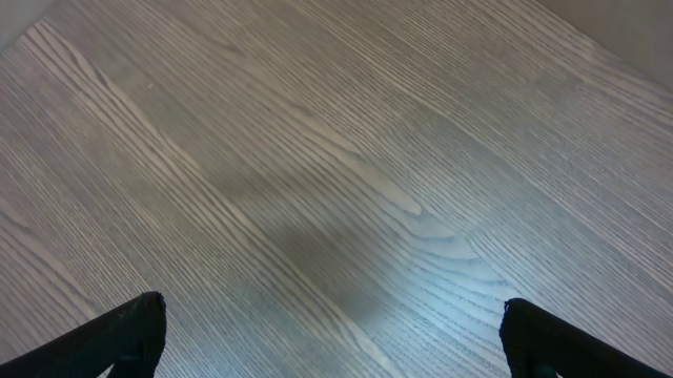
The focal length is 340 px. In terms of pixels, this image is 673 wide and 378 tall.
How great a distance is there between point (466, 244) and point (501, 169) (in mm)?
81

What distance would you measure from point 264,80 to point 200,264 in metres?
0.199

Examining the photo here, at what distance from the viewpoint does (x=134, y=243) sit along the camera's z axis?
0.336m

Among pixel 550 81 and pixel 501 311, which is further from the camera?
pixel 550 81

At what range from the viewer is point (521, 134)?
337 mm

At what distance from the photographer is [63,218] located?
34.5cm

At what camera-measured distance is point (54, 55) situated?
382mm

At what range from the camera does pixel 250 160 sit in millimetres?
346

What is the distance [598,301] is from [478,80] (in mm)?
237

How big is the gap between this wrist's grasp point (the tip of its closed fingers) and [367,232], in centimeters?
23.3

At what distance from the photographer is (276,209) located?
33.5 centimetres

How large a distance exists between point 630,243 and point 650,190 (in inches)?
2.19

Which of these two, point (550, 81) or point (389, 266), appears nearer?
point (389, 266)

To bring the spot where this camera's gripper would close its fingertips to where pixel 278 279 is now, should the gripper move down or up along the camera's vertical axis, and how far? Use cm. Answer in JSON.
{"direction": "down", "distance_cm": 5.1}

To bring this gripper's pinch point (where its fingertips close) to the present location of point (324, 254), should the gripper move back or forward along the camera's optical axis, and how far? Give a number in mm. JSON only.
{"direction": "forward", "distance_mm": 229}

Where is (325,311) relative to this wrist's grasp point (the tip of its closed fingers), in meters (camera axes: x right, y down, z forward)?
(-0.011, 0.078, 0.220)

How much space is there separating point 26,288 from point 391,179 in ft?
1.233

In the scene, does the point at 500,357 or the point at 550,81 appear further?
the point at 550,81

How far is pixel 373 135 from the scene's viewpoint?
0.344 m

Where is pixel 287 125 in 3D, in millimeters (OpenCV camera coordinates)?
(-52, -67, 351)

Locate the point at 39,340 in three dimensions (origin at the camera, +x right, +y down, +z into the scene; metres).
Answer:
(-0.286, 0.144, 0.324)

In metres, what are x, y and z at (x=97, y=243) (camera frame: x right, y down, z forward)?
(-0.241, 0.053, 0.339)

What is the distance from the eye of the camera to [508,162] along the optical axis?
1.092ft

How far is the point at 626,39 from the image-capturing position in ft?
1.051

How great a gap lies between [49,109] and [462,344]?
0.487 metres
